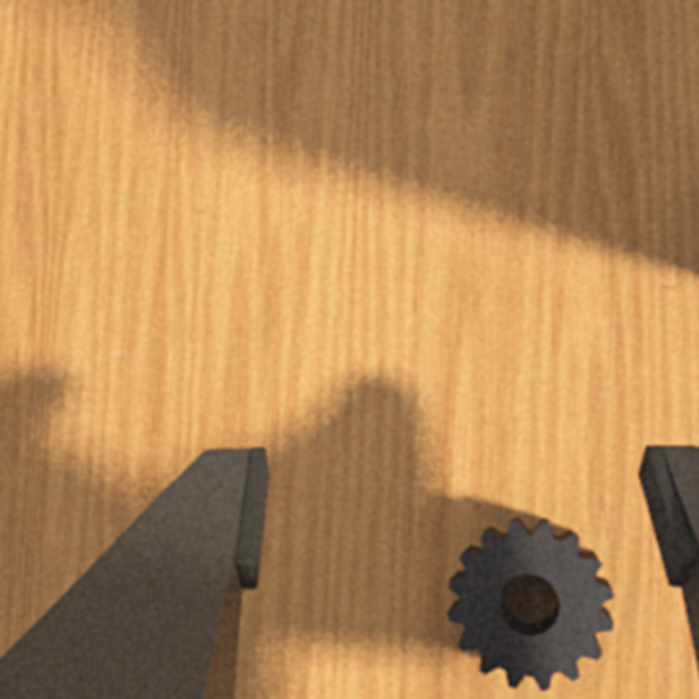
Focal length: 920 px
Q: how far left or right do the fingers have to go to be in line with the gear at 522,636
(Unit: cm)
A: 1.4 right
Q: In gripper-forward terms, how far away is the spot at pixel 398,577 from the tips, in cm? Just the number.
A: 1.7
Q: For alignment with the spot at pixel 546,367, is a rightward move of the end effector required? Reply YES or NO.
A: YES
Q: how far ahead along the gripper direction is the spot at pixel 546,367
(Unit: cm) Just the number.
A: 4.3
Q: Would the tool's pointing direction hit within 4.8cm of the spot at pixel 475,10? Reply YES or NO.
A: YES
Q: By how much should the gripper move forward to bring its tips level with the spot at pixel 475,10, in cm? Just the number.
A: 9.8
